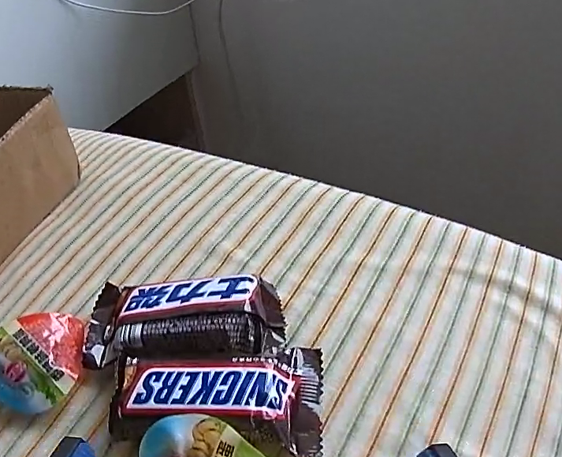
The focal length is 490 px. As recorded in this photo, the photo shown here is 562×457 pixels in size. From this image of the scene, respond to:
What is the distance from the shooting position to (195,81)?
0.770m

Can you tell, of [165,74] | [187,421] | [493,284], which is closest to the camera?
[187,421]

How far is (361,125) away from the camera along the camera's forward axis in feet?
2.195

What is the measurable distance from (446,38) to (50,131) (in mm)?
465

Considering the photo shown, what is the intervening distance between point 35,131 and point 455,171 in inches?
21.31

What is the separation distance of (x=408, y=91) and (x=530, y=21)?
0.190m

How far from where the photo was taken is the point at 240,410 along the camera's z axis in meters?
0.149

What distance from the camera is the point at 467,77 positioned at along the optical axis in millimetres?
547

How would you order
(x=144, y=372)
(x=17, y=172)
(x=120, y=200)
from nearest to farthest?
(x=144, y=372) → (x=17, y=172) → (x=120, y=200)

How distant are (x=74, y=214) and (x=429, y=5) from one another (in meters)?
0.467

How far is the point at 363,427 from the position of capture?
16.0cm

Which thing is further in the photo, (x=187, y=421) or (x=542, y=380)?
(x=542, y=380)

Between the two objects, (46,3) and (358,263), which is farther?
(46,3)

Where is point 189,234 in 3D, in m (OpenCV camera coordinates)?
(-0.046, 0.003, 0.242)

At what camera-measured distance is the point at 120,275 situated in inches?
8.89

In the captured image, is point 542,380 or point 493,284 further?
point 493,284

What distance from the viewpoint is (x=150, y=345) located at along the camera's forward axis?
173 mm

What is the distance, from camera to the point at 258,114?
2.461 ft

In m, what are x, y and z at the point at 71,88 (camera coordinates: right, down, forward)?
(-0.255, -0.185, 0.553)

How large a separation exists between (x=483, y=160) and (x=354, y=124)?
0.609 feet

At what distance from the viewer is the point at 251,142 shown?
794mm

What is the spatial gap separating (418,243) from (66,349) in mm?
166

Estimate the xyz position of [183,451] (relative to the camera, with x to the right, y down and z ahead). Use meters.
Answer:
(-0.030, 0.067, 0.135)
